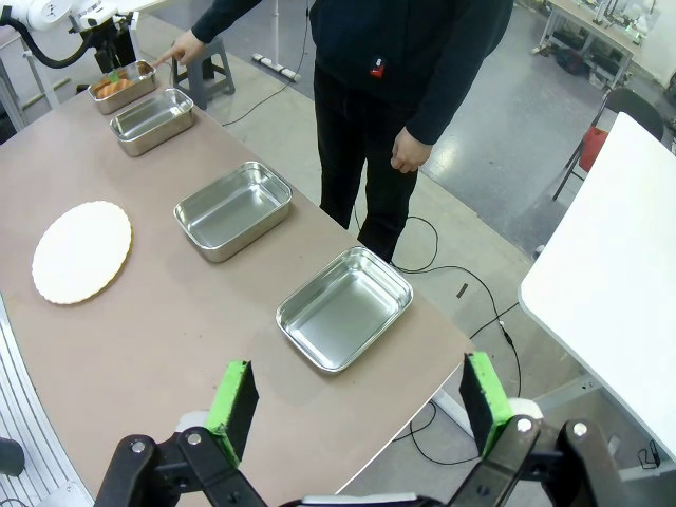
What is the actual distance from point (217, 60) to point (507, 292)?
2460mm

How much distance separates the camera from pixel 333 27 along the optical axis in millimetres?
711

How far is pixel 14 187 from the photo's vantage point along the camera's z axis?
68.2cm

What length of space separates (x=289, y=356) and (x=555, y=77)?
373.3 cm

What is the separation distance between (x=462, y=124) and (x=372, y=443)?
2.318 metres

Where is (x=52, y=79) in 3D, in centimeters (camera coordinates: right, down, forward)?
(-248.5, -157.3, 236.8)

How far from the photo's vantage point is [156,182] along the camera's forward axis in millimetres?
707

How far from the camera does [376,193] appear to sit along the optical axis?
3.830ft

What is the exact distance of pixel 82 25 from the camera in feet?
2.016

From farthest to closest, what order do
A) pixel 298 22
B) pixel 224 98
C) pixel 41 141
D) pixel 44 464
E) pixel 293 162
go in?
pixel 298 22 → pixel 224 98 → pixel 293 162 → pixel 41 141 → pixel 44 464

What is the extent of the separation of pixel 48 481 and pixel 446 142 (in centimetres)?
241.3

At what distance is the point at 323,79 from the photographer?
0.917m

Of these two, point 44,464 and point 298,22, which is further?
point 298,22

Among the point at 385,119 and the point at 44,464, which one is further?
the point at 385,119

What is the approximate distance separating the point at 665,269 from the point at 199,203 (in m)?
1.101

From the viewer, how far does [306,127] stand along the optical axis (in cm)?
220.2

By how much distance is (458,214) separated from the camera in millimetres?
1894

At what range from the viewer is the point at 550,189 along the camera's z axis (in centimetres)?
207.7

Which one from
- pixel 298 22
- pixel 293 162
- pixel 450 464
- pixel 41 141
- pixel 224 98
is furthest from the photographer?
pixel 298 22

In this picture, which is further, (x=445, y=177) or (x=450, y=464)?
(x=445, y=177)

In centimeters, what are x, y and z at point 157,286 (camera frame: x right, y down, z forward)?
(-30.0, 4.3, 58.5)

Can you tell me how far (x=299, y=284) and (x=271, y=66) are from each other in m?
2.454

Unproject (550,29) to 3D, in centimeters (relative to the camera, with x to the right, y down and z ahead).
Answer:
(217.9, -238.4, 297.8)
